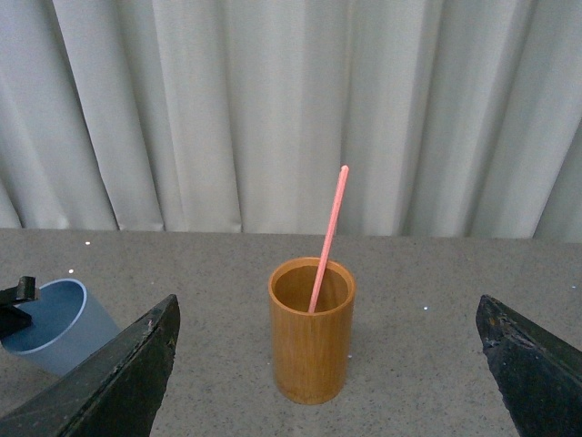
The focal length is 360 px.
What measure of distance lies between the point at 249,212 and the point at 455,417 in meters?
0.440

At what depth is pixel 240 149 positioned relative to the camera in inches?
23.63

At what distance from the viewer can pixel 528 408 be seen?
0.081m

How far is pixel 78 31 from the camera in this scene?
0.470 metres

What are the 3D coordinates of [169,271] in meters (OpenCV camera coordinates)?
(-0.188, 0.075, 0.558)

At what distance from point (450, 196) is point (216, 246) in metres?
0.410

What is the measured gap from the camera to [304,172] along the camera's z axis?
584 mm

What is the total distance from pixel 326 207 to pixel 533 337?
54.8cm

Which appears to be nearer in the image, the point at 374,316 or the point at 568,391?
the point at 568,391

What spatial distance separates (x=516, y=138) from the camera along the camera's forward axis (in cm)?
59.3

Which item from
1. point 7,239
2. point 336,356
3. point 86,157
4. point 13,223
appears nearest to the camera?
point 336,356

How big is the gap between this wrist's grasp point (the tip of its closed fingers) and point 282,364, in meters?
0.284

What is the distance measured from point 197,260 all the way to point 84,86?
0.299 metres

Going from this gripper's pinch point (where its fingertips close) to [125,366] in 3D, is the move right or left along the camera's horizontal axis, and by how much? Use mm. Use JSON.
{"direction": "left", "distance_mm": 41}

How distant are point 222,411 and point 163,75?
0.431 metres

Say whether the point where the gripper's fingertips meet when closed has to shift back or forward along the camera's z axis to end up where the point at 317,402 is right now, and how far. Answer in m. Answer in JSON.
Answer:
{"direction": "forward", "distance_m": 0.269}

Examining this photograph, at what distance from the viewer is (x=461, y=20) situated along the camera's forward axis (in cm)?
50.7

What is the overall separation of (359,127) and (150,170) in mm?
354

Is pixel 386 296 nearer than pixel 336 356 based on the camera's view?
No

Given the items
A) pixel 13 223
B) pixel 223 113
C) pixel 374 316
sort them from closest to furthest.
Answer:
pixel 374 316 < pixel 223 113 < pixel 13 223

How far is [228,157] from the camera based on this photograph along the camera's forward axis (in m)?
0.583

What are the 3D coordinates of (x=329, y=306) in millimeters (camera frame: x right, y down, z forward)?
(42, 90, 393)

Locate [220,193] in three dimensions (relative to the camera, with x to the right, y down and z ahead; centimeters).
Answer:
(-11.9, -5.0, 61.2)

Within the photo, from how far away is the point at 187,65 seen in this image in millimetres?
494

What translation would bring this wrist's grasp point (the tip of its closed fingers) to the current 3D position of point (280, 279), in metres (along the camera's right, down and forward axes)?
(-0.018, 0.033, 0.255)

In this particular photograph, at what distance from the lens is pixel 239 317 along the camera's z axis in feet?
1.567

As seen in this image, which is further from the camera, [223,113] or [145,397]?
[223,113]
